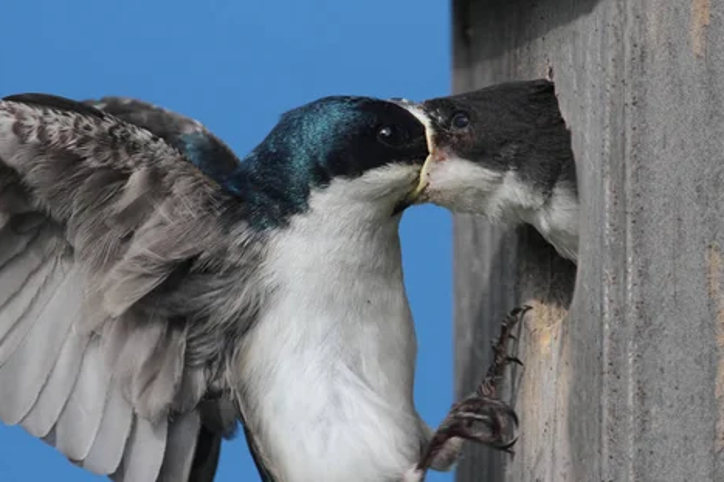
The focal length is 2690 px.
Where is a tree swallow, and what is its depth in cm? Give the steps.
Position in the image: (504, 158)
Endpoints: (430, 99), (577, 220)
Size in the image = sqrt((577 - 430)^2 + (220 - 99)^2) = 190 px
True size ≈ 3.0 cm
Distance = focal length * true size / size in the image = 2690 * 3.0 / 190 = 42.5 cm
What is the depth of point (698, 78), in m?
0.381
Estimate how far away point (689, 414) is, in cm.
38.2
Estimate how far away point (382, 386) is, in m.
0.423
